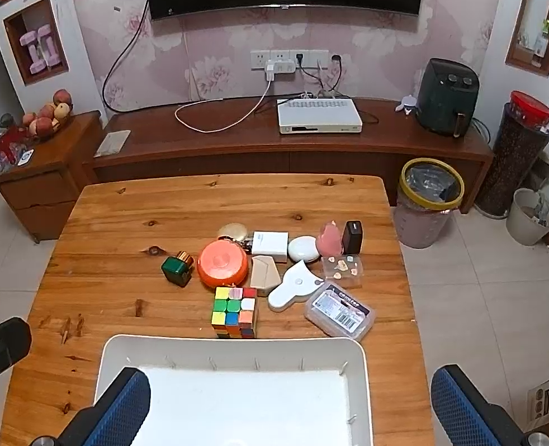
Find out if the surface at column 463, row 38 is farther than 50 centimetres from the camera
yes
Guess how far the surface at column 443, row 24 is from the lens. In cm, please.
119.3
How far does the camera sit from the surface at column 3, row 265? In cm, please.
138.9
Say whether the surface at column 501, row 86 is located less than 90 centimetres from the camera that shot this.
no
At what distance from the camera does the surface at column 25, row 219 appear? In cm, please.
135.1
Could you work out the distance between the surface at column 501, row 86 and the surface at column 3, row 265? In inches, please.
102.3
